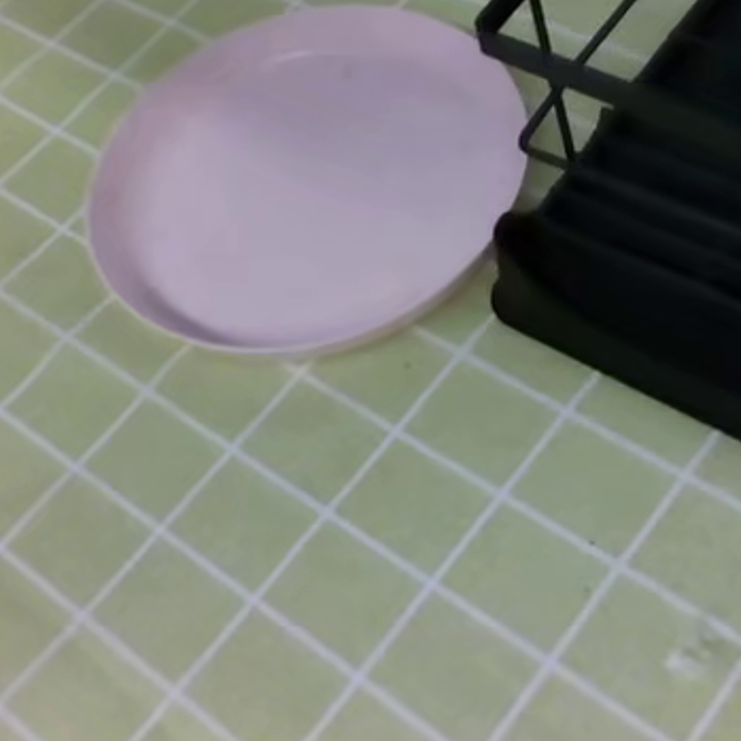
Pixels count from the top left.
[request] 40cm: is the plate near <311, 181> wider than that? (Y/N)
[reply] N
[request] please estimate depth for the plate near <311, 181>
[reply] 58.3cm
